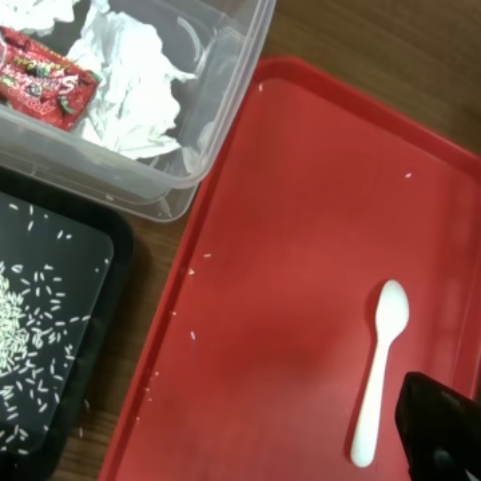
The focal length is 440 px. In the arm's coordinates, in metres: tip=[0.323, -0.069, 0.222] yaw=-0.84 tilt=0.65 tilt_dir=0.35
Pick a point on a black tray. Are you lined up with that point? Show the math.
Black tray: at (90, 258)
Going straight down, the gripper lands at: (104, 331)
Offset right in the picture ≈ -0.011 m
Offset up in the picture ≈ 0.052 m
Picture right, in the arm's axes = (cos(yaw), sin(yaw)) = (cos(-0.84), sin(-0.84)) = (0.667, -0.745)
Picture up, in the arm's axes = (-sin(yaw), cos(yaw)) = (0.745, 0.667)
Move = offset right × picture right + offset up × picture up = -0.011 × (0.667, -0.745) + 0.052 × (0.745, 0.667) = (0.031, 0.043) m
Goal = tip + move = (0.323, -0.069) + (0.031, 0.043) = (0.354, -0.026) m
Distance to move = √(0.031² + 0.043²) = 0.053 m
Lined up (within 0.02 m)? 0.053 ≥ 0.02, so no
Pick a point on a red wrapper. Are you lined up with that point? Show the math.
Red wrapper: at (16, 68)
Going straight down, the gripper lands at: (104, 331)
Offset right in the picture ≈ -0.068 m
Offset up in the picture ≈ 0.180 m
Picture right, in the arm's axes = (cos(yaw), sin(yaw)) = (cos(-0.84), sin(-0.84)) = (0.667, -0.745)
Picture up, in the arm's axes = (-sin(yaw), cos(yaw)) = (0.745, 0.667)
Move = offset right × picture right + offset up × picture up = -0.068 × (0.667, -0.745) + 0.180 × (0.745, 0.667) = (0.089, 0.171) m
Goal = tip + move = (0.323, -0.069) + (0.089, 0.171) = (0.412, 0.102) m
Distance to move = √(0.089² + 0.171²) = 0.193 m
Lined up (within 0.02 m)? 0.193 ≥ 0.02, so no
